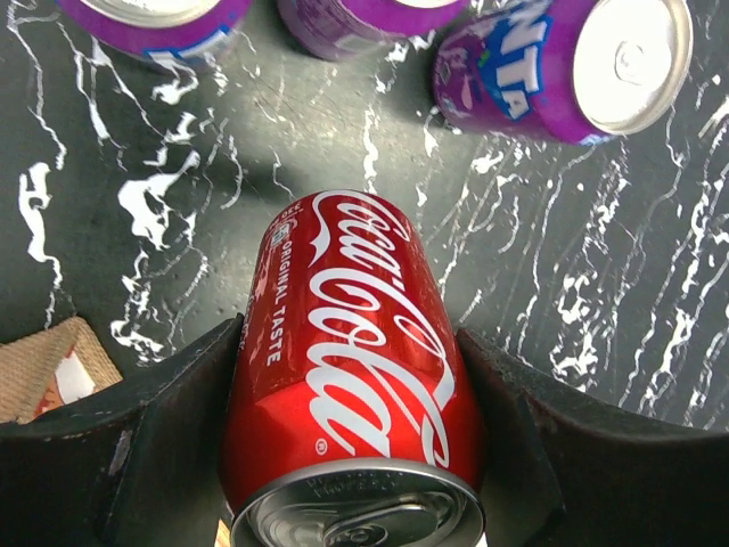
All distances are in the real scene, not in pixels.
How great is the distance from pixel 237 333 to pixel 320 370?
2.08 inches

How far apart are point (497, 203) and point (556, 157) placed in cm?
5.2

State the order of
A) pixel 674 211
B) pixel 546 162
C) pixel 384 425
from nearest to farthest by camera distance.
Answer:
1. pixel 384 425
2. pixel 546 162
3. pixel 674 211

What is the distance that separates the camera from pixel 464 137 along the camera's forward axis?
279 millimetres

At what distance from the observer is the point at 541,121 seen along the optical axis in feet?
0.603

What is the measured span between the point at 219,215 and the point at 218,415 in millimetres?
196

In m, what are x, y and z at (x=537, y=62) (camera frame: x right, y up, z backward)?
(0.069, 0.082, -0.169)

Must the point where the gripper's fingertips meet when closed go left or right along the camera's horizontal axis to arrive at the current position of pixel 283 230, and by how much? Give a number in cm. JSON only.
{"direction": "left", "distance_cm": 2.1}

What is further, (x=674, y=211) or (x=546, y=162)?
(x=674, y=211)

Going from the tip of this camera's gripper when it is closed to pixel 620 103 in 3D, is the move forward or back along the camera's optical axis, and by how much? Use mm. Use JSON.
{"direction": "forward", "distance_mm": 23}

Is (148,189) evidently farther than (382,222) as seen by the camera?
Yes

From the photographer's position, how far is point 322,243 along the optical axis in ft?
0.409

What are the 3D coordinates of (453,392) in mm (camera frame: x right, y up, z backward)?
(19, -23, -88)

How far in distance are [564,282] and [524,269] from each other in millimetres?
40

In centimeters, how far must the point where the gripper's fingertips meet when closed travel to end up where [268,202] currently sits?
13.5

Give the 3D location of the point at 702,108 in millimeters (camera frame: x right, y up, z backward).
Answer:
(252, 122, -322)

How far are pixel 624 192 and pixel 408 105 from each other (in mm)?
184

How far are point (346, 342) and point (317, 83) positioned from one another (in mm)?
193

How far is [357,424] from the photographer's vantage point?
80mm

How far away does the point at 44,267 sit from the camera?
23.7 cm

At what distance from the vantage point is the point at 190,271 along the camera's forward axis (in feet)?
0.850

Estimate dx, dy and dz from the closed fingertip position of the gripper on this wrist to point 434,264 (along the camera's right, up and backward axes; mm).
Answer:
(55, 27, -155)

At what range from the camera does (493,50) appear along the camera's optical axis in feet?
0.641

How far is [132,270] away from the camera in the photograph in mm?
250

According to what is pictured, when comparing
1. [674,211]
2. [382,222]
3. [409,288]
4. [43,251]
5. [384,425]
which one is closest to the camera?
[384,425]

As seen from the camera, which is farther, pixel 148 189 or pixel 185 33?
pixel 148 189

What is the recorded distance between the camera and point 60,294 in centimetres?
24.4
